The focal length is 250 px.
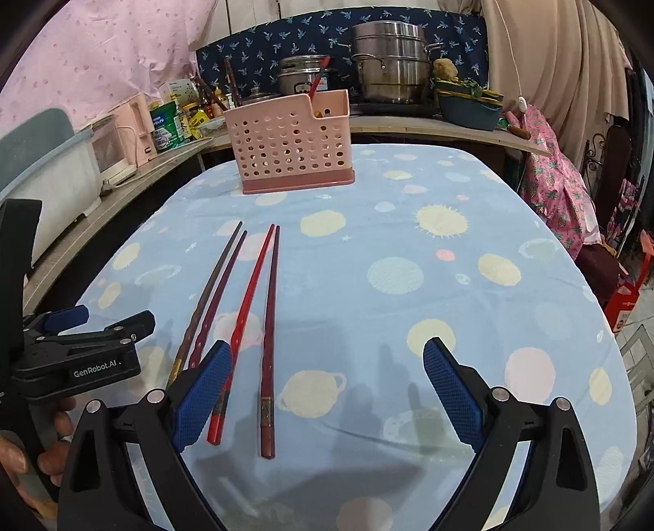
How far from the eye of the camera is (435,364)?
9.7 cm

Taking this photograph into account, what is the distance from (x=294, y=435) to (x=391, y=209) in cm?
25.7

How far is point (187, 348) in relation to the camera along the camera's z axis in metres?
0.176

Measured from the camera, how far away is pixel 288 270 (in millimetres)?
233

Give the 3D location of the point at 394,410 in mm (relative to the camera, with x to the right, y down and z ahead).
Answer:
(39, 81, 131)

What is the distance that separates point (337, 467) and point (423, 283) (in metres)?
0.154

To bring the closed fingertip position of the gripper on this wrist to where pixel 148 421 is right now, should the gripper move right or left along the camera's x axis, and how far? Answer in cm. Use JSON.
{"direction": "left", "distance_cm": 5.5}

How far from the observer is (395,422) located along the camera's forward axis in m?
0.125

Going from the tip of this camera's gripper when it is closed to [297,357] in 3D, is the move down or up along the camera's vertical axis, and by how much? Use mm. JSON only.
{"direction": "down", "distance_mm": 20}

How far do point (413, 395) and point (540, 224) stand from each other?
0.293 meters

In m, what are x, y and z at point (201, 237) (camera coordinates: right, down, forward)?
(-0.169, -0.050, 0.304)

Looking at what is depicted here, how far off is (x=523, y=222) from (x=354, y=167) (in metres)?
0.291

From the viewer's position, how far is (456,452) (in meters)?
0.103

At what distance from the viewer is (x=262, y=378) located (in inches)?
6.11

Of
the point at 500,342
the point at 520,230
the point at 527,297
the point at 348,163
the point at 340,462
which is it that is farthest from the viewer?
the point at 348,163

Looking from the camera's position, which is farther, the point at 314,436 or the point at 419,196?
the point at 419,196

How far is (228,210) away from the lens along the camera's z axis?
349 mm

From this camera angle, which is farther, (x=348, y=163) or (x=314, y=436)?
(x=348, y=163)

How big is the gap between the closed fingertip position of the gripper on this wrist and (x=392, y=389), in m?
0.053

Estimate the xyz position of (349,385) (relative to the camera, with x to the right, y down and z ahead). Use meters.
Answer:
(0.013, 0.069, 0.148)

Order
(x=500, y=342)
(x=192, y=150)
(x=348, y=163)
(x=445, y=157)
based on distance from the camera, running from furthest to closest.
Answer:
(x=192, y=150), (x=445, y=157), (x=348, y=163), (x=500, y=342)

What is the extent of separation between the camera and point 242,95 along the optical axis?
1.028m

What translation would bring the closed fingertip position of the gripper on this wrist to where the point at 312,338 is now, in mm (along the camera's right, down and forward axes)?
(-13, 10, 48)

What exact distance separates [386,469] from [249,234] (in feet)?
0.884

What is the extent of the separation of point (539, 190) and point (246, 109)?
0.874 meters

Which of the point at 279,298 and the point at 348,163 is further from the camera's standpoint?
the point at 348,163

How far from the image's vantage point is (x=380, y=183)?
13.84 inches
